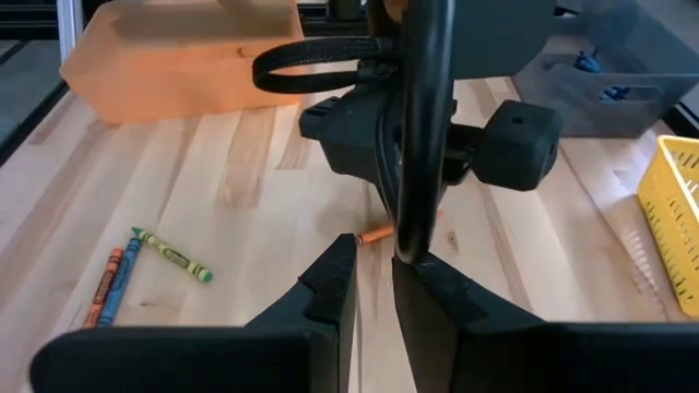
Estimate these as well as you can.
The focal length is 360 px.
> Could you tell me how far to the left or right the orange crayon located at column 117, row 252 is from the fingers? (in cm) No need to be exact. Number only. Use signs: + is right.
-20
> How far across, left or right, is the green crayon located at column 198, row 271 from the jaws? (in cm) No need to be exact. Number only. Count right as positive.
-13
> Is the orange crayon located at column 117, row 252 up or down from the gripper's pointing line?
down
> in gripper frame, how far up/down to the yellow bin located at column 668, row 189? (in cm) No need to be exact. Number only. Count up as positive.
-4
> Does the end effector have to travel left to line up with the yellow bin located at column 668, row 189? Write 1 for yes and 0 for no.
0
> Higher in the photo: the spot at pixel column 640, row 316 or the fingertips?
the fingertips
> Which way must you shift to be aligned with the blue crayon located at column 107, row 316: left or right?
left
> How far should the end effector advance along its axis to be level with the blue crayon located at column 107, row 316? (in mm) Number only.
112
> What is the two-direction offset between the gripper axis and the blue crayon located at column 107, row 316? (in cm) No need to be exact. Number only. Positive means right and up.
[-18, -12]
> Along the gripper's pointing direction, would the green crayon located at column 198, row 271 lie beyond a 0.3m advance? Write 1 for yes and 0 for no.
0
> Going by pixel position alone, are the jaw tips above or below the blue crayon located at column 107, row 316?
above
